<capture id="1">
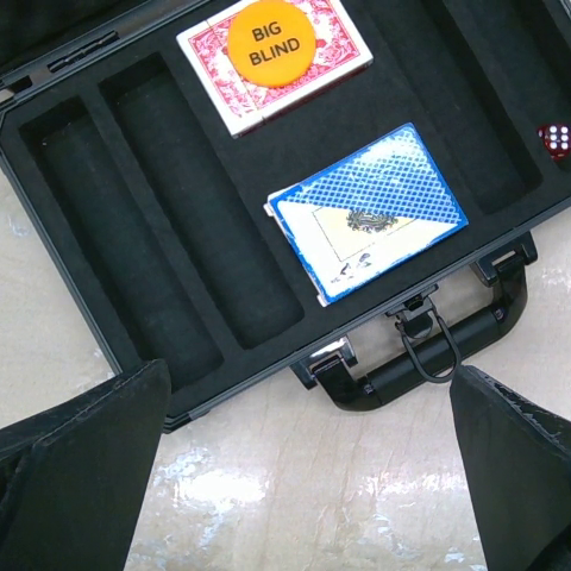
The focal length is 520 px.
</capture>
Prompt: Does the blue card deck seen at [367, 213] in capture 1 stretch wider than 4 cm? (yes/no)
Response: Yes

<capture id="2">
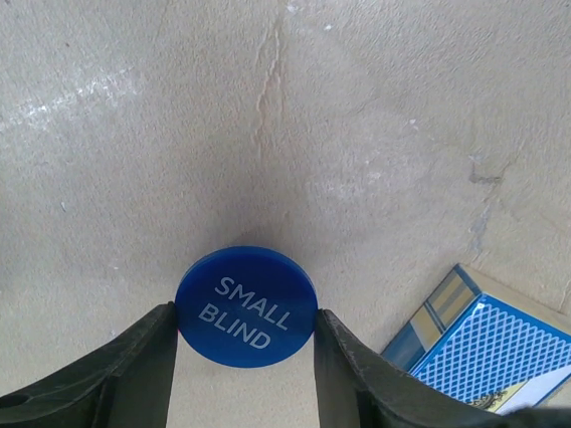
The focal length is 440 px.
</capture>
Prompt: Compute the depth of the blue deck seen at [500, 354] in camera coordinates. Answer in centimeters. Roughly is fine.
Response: Approx. 17 cm

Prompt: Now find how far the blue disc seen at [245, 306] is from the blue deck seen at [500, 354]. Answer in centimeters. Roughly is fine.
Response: Approx. 10 cm

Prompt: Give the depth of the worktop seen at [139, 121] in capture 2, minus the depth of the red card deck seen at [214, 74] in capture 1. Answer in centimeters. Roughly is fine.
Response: -15 cm

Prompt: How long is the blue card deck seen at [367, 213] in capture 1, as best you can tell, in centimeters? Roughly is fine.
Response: Approx. 9 cm

